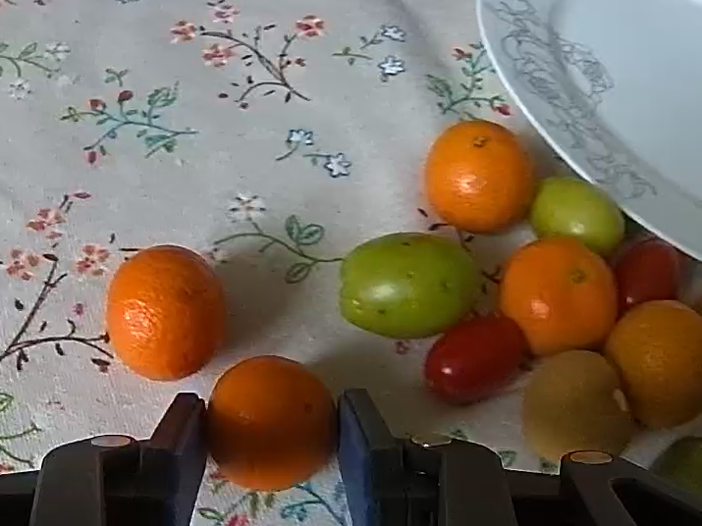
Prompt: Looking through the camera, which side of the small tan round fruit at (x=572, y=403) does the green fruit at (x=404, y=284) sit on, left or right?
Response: left

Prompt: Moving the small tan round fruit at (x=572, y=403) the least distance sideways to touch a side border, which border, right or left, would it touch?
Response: right

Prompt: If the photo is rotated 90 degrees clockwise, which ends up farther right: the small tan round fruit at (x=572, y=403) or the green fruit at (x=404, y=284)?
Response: the green fruit

